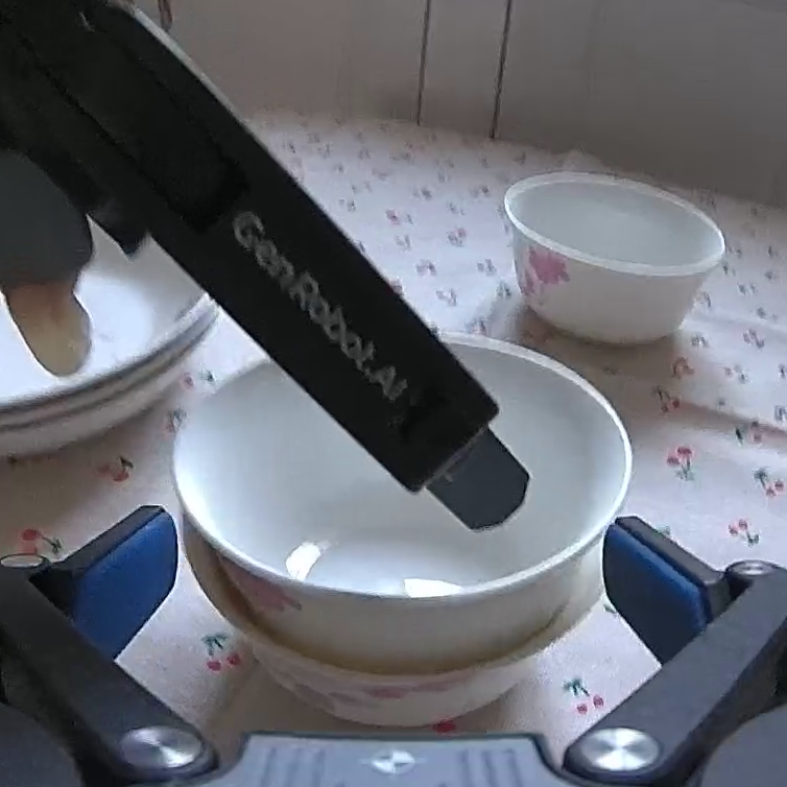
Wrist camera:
**If one arm comes in from the left edge of the photo and another from the right, which arm is nearer to the white bowl seen at (595,228), left or right?
A) right
B) left**
A

**Moving sideways at a steady speed, the white bowl seen at (595,228) would exit the picture quickest by heading which way, left or right?
A) right
B) left**
A

